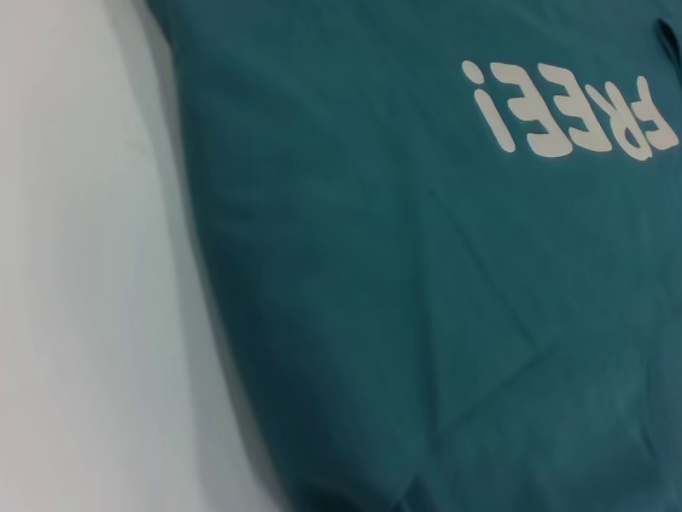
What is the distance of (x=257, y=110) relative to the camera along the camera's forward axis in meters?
0.23

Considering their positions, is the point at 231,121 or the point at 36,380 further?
the point at 231,121

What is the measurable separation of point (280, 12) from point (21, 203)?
123 mm

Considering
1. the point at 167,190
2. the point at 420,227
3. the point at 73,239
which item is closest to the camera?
the point at 73,239

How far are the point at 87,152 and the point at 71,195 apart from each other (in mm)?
15

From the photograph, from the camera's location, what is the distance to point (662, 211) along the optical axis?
37.6cm

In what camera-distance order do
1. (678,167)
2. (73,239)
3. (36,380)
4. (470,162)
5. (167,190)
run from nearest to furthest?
(36,380) → (73,239) → (167,190) → (470,162) → (678,167)

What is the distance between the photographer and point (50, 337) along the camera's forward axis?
176mm

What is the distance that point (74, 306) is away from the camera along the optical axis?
183mm

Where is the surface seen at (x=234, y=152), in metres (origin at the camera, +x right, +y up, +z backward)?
(-0.032, 0.031, -0.223)

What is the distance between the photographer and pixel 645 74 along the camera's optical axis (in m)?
0.45

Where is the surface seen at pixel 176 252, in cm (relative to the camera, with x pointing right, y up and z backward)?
(-4.6, 0.1, -20.7)

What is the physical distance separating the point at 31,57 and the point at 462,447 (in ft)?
0.55

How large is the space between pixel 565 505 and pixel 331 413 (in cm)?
8.9

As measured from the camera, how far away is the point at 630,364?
0.963 feet

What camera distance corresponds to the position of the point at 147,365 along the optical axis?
0.19 m

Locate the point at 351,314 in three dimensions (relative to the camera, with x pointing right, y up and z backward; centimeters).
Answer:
(0.3, -1.7, -21.8)

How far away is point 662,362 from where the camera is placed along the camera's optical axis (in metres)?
0.31

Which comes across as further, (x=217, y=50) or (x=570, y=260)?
(x=570, y=260)

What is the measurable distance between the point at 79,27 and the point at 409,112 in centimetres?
12.3

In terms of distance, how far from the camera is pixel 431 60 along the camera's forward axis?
1.039 ft

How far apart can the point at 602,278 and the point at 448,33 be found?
129 mm

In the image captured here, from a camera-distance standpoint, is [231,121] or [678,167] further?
[678,167]
